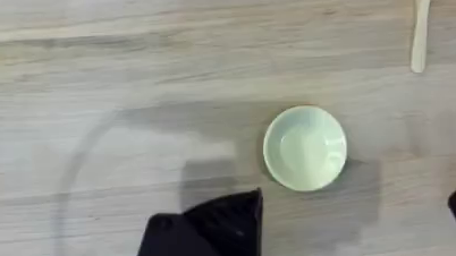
narrower than 5 centimeters, the yellow-green dish?
no
Where along the depth axis is the yellow-green dish, counting from the camera?
39.3 centimeters
